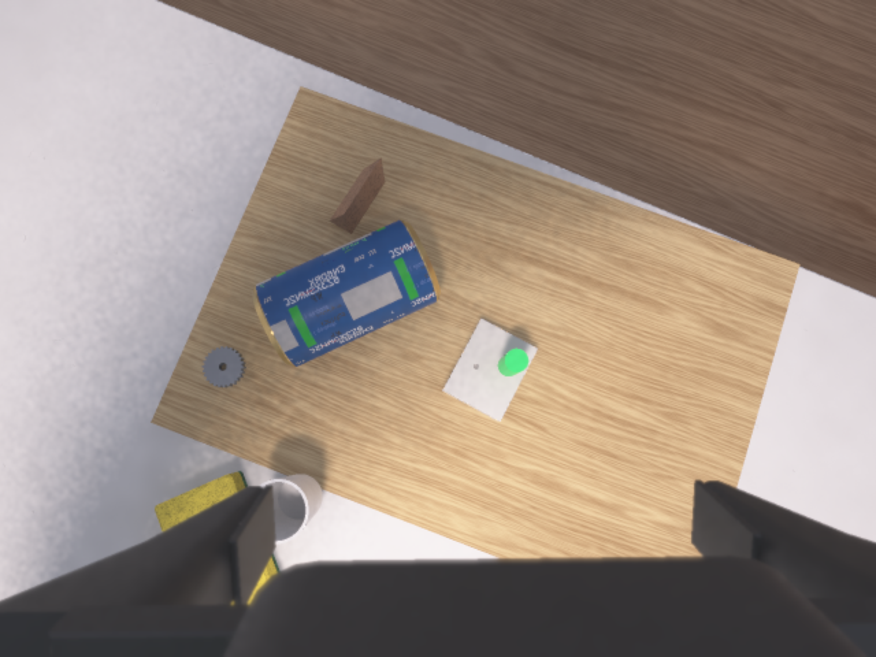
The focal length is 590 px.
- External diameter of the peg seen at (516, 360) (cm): 1.7
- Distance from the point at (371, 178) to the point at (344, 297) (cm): 10.2
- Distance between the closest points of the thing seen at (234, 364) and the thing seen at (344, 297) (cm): 3.4
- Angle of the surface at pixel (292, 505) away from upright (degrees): 90
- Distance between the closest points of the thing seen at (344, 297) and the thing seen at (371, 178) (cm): 1.8
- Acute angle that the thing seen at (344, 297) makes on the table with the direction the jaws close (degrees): 25
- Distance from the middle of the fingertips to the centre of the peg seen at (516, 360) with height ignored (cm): 8.0
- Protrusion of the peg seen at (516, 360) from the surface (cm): 3.9
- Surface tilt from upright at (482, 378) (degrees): 90
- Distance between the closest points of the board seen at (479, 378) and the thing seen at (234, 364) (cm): 15.2
